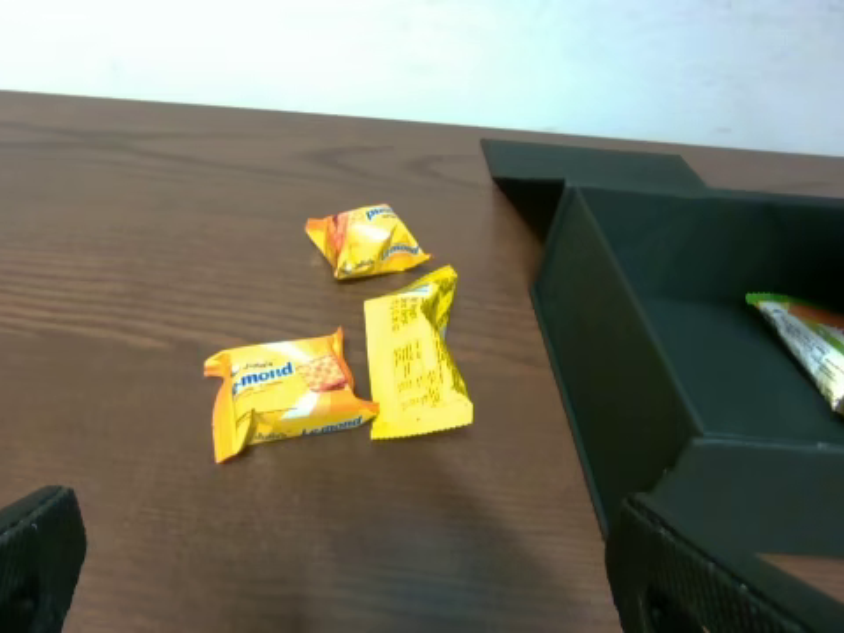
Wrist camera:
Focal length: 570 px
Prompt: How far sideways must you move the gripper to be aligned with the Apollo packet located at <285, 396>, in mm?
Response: Roughly 26 millimetres to the left for the Apollo packet located at <285, 396>.

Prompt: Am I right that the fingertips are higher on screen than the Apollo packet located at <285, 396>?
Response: No.

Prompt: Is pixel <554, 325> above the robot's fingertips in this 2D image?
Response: Yes.

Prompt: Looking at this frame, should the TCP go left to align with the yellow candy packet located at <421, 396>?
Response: No.

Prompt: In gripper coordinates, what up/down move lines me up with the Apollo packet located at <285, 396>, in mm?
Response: The up/down move of the end effector in its own frame that lines it up with the Apollo packet located at <285, 396> is 83 millimetres down.

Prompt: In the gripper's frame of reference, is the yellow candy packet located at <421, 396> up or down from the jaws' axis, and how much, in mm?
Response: For the arm to point straight at the yellow candy packet located at <421, 396>, its up/down shift in the gripper's frame is 85 millimetres down.

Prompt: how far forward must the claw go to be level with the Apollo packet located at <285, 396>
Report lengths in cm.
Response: 15.9 centimetres or so.

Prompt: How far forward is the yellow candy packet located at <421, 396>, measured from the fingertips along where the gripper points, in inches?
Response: About 6.4 inches, forward only.

